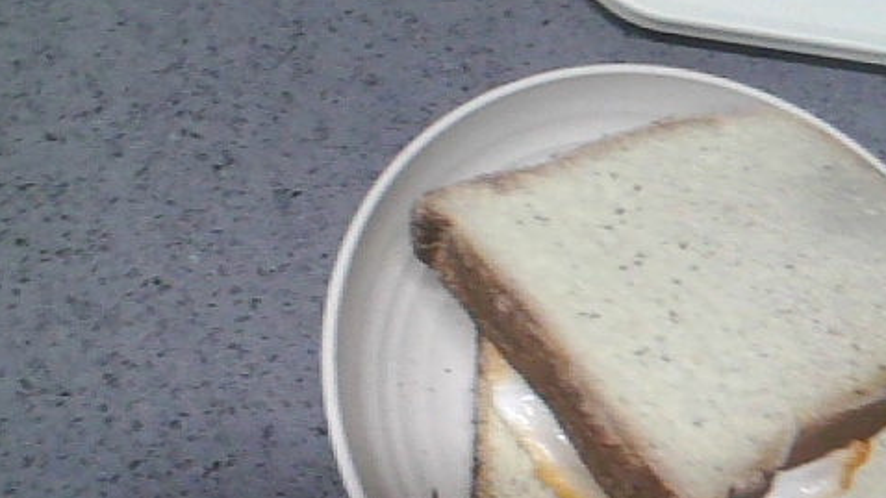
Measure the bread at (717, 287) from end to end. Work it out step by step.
True size ≈ 10.7 cm
Endpoints: (602, 141), (841, 445)
Size in the image = √((841 - 602)² + (445 - 141)²) = 387 px
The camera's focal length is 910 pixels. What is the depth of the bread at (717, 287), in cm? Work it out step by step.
Depth = focal length · true size / size in the image = 910 · 10.7 / 387 = 25.2 cm
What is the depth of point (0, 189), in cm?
24.8
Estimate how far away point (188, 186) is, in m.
0.262
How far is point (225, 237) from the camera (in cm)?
25.8
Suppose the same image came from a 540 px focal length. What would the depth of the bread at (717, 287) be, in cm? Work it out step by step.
Depth = focal length · true size / size in the image = 540 · 10.7 / 387 = 14.9 cm
